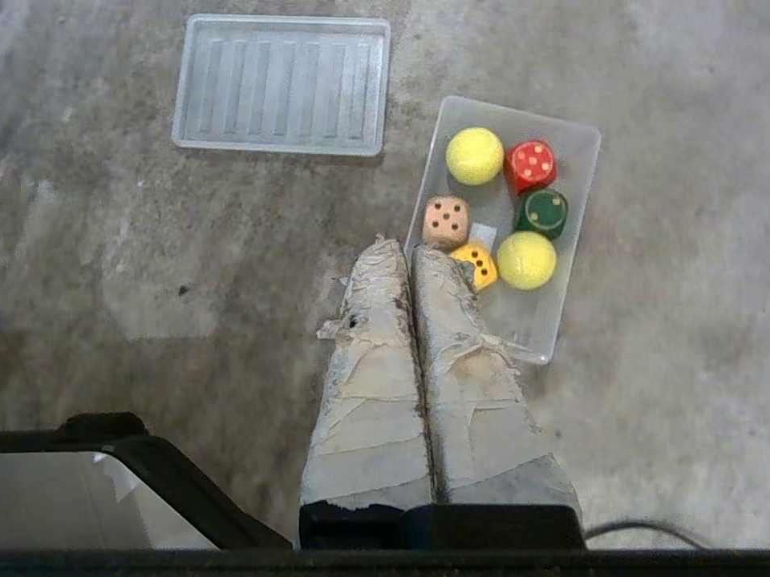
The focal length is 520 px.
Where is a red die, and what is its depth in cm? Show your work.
Position in the image: (530, 167)
Opposite edges: (504, 172), (553, 159)
Size in the image = sqrt((553 - 504)^2 + (172 - 159)^2) = 51 px
Actual size: about 5.6 cm
Distance = focal length * actual size / size in the image = 520 * 5.6 / 51 = 57.1 cm
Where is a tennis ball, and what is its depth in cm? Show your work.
Position in the image: (473, 149)
Opposite edges: (474, 127), (474, 185)
Size in the image = 185 - 127 = 58 px
Actual size: about 6.5 cm
Distance = focal length * actual size / size in the image = 520 * 6.5 / 58 = 58.3 cm
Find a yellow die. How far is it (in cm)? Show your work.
Position in the image: (473, 253)
Opposite edges: (463, 245), (492, 283)
Size in the image = sqrt((492 - 463)^2 + (283 - 245)^2) = 48 px
Actual size: about 5.3 cm
Distance = focal length * actual size / size in the image = 520 * 5.3 / 48 = 57.4 cm
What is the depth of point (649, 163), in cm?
63.3
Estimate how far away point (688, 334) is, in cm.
60.8
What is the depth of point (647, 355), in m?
0.61
